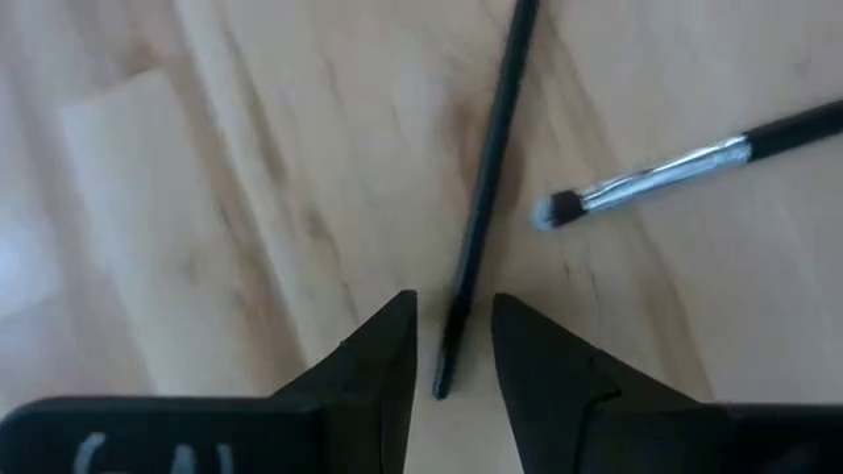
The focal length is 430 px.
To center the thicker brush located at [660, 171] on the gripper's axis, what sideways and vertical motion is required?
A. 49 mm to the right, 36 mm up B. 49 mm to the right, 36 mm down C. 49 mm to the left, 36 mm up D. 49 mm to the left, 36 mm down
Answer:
A
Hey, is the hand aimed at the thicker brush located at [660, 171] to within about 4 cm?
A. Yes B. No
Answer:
B
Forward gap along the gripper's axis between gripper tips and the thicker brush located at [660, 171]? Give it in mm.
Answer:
9 mm.
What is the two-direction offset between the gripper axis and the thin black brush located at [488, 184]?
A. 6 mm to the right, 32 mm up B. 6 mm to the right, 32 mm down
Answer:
A
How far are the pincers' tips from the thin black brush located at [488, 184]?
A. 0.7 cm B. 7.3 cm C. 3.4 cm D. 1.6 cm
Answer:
C
